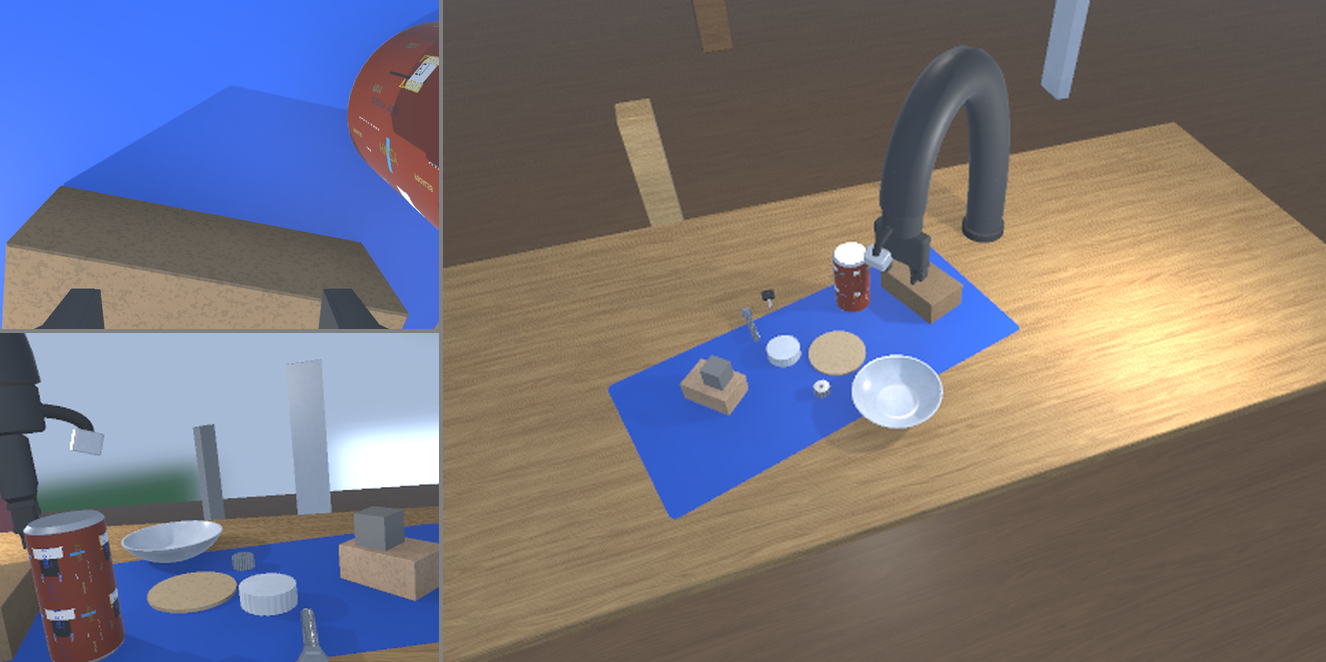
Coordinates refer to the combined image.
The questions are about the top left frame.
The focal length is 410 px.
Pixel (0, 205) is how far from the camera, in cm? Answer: 18.3 centimeters.
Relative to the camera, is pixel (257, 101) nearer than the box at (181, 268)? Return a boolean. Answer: False
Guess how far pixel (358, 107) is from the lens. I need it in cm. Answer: 15.3 centimeters.
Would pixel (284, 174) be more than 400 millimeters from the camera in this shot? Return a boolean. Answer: False
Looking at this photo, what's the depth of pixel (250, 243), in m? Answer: 0.166 meters.
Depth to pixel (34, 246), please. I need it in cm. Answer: 13.3 centimeters.
